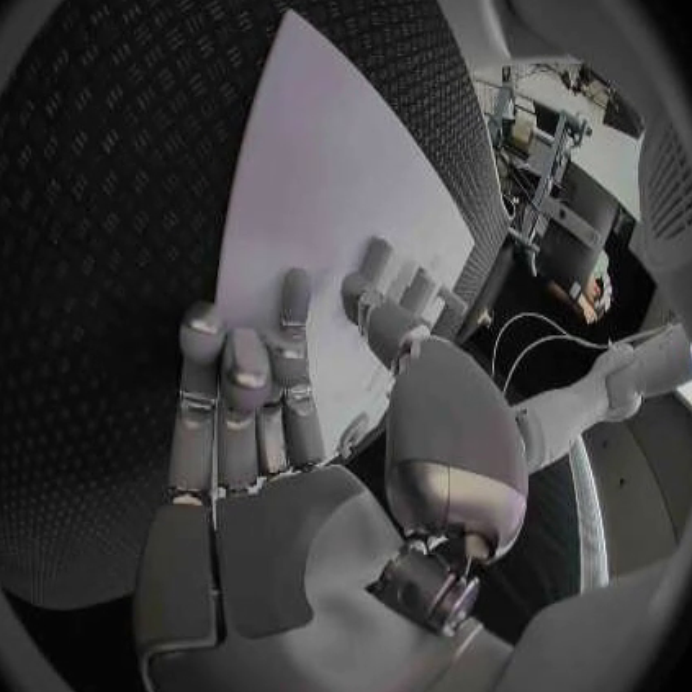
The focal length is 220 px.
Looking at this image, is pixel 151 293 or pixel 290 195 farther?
pixel 290 195

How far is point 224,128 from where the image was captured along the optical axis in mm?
61

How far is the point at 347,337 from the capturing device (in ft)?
0.65

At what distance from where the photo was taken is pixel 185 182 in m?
0.06

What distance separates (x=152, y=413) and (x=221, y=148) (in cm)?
12.1

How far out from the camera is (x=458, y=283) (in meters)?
0.39

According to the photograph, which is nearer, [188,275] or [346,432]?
[188,275]

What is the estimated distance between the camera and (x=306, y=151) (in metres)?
0.09

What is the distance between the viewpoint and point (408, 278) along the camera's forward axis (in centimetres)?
18.6

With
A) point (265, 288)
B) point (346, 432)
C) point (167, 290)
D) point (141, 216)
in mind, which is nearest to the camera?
point (141, 216)

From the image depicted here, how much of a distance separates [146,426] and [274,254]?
0.12 m

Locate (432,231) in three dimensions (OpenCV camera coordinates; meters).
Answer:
(0.091, -0.094, 0.207)

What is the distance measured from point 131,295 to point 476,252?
0.50 m

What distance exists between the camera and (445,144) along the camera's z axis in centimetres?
15.7

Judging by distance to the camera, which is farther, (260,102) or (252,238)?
(252,238)

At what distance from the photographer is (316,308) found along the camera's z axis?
0.487 feet

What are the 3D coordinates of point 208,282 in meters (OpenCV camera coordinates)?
(-0.065, -0.024, 0.090)

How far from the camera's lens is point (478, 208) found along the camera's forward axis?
0.930 ft

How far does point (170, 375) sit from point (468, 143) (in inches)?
12.31

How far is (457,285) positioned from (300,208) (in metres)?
0.37

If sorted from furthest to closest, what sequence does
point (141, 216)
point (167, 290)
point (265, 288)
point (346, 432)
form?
point (346, 432) → point (265, 288) → point (167, 290) → point (141, 216)

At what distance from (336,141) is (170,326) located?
0.11 meters

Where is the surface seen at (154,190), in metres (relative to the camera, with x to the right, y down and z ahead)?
(-0.070, -0.047, 0.054)
